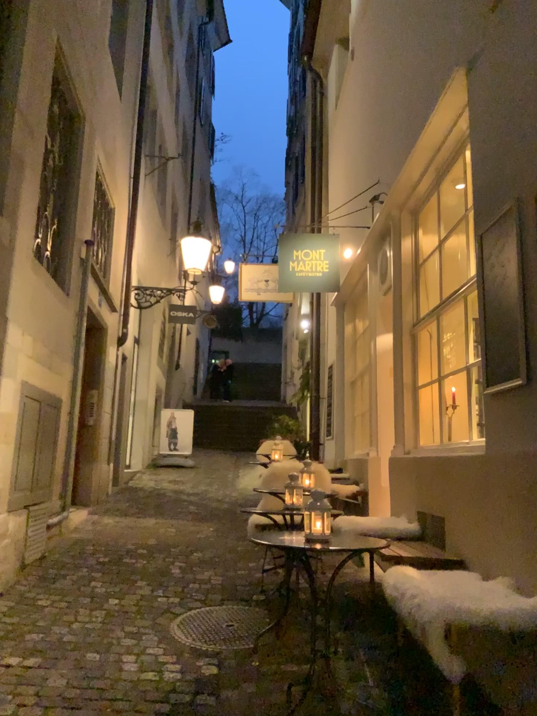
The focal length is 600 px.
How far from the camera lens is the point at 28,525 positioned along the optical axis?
14.1 ft

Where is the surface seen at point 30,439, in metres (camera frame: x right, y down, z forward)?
(-1.70, 0.64, 4.29)

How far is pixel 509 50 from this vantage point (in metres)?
2.57

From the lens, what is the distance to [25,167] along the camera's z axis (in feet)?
12.3

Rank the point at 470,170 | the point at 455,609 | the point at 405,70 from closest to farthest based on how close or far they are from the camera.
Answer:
the point at 455,609, the point at 470,170, the point at 405,70

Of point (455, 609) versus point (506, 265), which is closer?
point (455, 609)

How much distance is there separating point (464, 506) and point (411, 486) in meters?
1.02

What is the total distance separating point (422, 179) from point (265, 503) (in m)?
2.68

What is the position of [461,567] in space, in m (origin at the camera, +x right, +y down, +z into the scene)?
(0.95, 1.06, 2.93)

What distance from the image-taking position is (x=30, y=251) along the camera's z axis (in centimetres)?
401

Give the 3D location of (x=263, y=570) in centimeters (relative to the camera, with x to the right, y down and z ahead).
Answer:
(-3, 170, 463)

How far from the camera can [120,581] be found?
13.8 ft

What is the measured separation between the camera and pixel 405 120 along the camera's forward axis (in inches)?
169

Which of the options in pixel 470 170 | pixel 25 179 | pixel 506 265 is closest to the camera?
pixel 506 265

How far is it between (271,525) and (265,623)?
2.96ft

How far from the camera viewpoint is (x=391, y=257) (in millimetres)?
4965

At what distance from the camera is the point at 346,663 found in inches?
113

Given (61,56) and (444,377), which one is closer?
(444,377)

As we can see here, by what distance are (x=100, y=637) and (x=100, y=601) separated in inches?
22.5

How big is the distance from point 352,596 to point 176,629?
1232mm

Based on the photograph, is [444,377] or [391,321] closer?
[444,377]

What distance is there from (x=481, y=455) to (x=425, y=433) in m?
1.37

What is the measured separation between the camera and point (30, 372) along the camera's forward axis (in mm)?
4152
